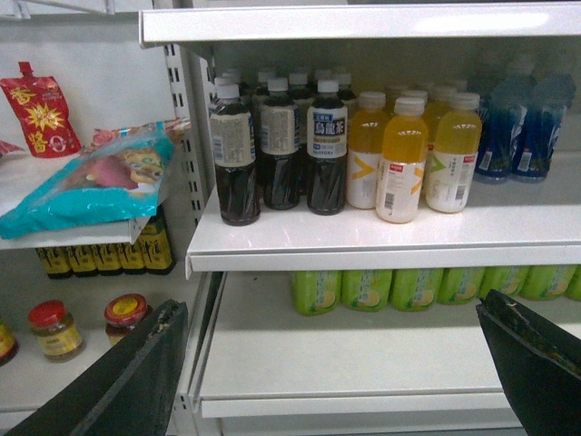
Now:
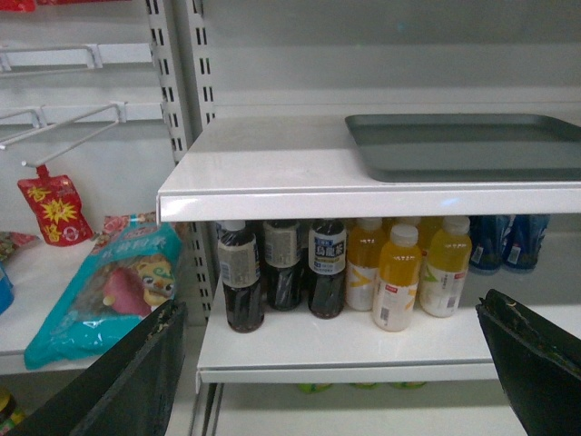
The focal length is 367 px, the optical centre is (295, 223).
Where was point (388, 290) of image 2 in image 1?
[393, 169]
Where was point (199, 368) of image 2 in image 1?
[189, 252]
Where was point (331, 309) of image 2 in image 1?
[331, 205]
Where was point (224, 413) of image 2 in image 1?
[221, 334]
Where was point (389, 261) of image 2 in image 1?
[394, 137]
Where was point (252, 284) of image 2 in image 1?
[247, 165]
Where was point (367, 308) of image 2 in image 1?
[370, 205]
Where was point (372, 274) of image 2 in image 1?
[375, 161]
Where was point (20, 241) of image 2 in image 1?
[4, 149]
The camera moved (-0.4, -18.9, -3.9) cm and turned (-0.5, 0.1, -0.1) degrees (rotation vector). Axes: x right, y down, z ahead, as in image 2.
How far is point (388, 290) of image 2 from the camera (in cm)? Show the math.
Same point in image 1: (393, 169)
Lens distortion: small
Corrected for the turn = (393, 169) rotated by (0.5, -0.1, 0.1) degrees = (393, 166)
Disparity in y = 166 − 290 = -124 px
Pixels from centre = 166 − 223 = -57 px
Depth = (focal length × move down − pixels from centre × move ahead) / disparity = (367 × (-18.9) − (-57) × (-3.9)) / (-124) = (-6936.3 − 222.3) / (-124) = -7158.6 / (-124) = 57.7 cm
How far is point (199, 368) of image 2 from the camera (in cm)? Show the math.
Same point in image 1: (189, 252)
Lens distortion: small
Corrected for the turn = (189, 252) rotated by (0.5, -0.1, 0.1) degrees = (188, 249)
Disparity in y = 249 − 368 = -119 px
Pixels from centre = 249 − 223 = 26 px
Depth = (focal length × move down − pixels from centre × move ahead) / disparity = (367 × (-18.9) − 26 × (-3.9)) / (-119) = (-6936.3 − (-101.4)) / (-119) = -6834.9 / (-119) = 57.4 cm
